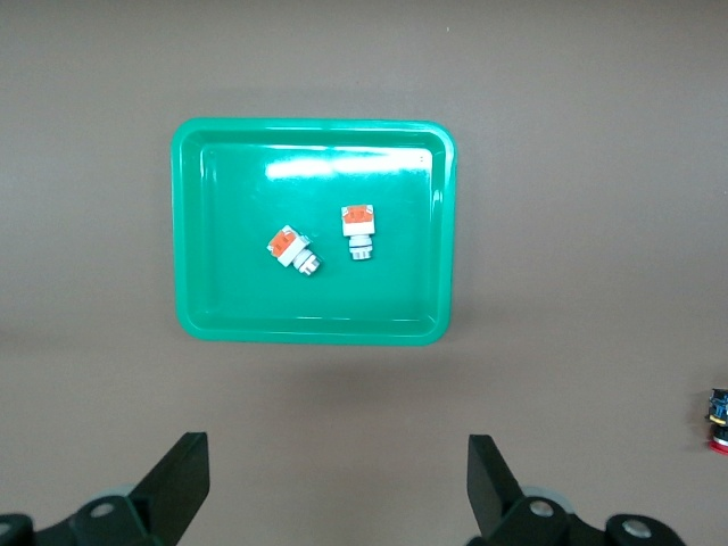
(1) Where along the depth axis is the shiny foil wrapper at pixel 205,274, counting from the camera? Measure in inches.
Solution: not in this picture
(2) Quick one: depth of the tape at pixel 362,387? Measure in inches.
Solution: no tape in view
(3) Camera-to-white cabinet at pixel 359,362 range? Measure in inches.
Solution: not in this picture
